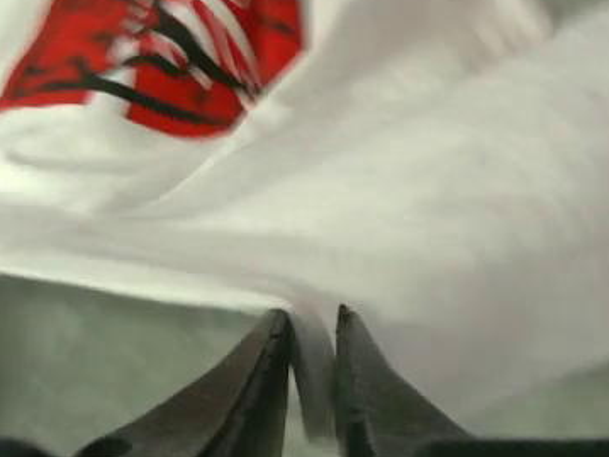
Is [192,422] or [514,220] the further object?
[514,220]

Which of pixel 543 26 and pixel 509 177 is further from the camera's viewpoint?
pixel 543 26

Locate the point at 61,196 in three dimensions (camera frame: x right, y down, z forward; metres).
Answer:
(-0.122, -0.016, 0.342)

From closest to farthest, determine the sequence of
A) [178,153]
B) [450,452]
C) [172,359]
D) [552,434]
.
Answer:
[450,452]
[552,434]
[178,153]
[172,359]

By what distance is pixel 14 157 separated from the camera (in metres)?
0.375

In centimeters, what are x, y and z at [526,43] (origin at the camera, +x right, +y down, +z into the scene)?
(10.0, -8.3, 29.6)

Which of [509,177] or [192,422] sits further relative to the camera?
[509,177]

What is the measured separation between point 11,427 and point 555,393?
0.415 metres

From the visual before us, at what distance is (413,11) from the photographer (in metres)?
0.319

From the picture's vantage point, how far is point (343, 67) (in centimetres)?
31.0

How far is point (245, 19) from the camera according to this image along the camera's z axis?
33.7cm

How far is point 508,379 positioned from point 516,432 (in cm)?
9.5

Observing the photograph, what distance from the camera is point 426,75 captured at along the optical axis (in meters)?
0.305

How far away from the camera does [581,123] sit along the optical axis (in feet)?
0.661

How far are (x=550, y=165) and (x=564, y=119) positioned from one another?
0.016m

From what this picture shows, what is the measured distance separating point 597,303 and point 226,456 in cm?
15.3

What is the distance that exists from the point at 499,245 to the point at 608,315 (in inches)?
1.50

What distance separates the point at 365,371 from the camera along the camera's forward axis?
104 millimetres

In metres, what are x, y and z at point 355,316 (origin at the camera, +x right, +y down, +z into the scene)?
(0.011, 0.018, 0.138)

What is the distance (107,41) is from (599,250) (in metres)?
0.278

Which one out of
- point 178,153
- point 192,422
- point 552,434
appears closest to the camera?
point 192,422

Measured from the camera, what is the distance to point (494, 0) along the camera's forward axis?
31.4 centimetres

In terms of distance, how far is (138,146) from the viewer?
0.334 metres
